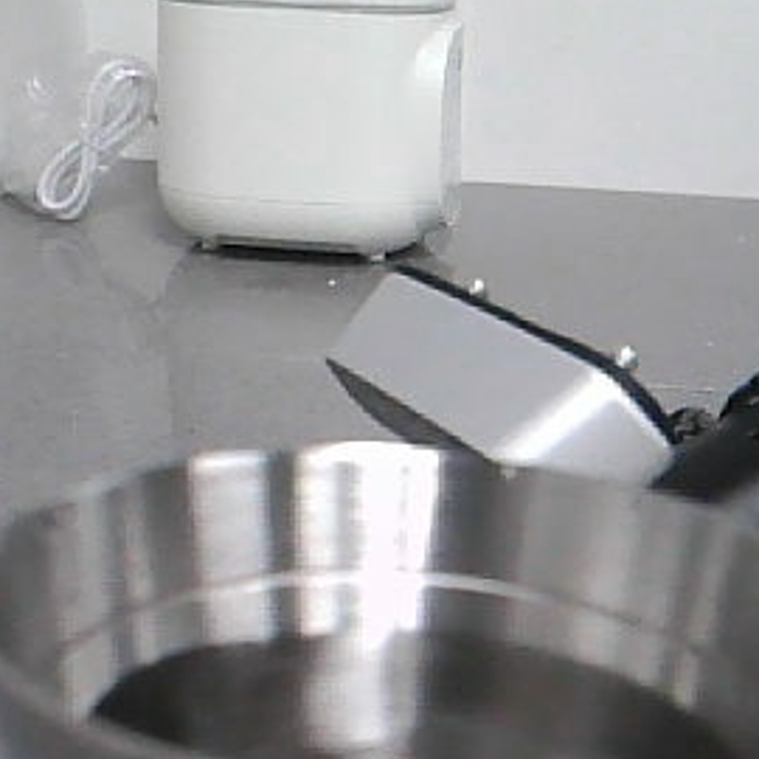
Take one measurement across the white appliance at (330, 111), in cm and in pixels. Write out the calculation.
True size ≈ 20.1 cm
Edges: (158, 111), (459, 111)
Size in pixels = 459 - 158 = 301 px
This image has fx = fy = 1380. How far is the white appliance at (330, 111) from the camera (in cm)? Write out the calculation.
Depth = focal length * true size / size in pixels = 1380 * 20.1 / 301 = 92.2 cm
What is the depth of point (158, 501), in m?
0.11
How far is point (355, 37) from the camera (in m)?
0.87
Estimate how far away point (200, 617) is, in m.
0.12
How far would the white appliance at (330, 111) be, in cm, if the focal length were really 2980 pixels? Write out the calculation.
Depth = focal length * true size / size in pixels = 2980 * 20.1 / 301 = 199.0 cm
